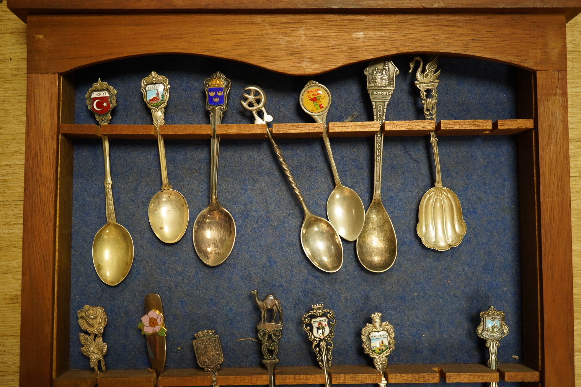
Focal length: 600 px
The spoon stem near x=214, y=154 to the shell-shaped spoon bowl near x=440, y=219, how far?
1) 0.138 meters
2) 0.222 meters
3) 0.086 meters
4) 0.357 meters
1
Could you work out the distance between the tarnished spoon bowl near x=377, y=239 and the wooden shelf rail near x=307, y=130?
1) 0.139 meters
2) 0.077 meters
2
Estimate how far from the lens the wooden shelf rail near x=307, y=130 is.
1) 0.331 meters
2) 0.490 meters
1
The collector spoon near x=376, y=214 and the surface at x=201, y=253: distance?
1) 0.179 meters
2) 0.105 meters
2
Quick one: depth of the surface at x=479, y=251?
1) 0.353 meters
2) 0.174 meters
1
